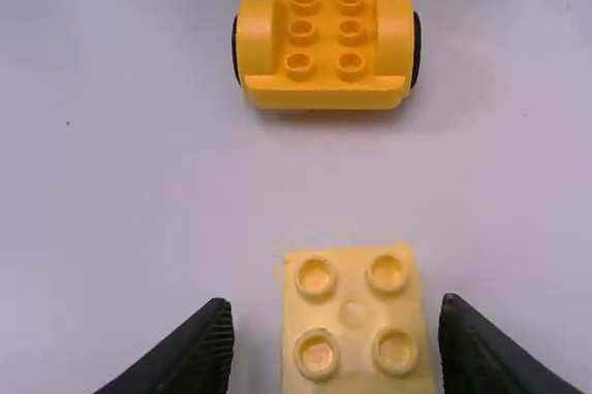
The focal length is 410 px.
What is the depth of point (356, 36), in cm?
13.1
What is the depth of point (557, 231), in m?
0.120
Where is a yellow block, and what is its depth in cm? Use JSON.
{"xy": [354, 331], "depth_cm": 8.6}
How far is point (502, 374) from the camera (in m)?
0.061
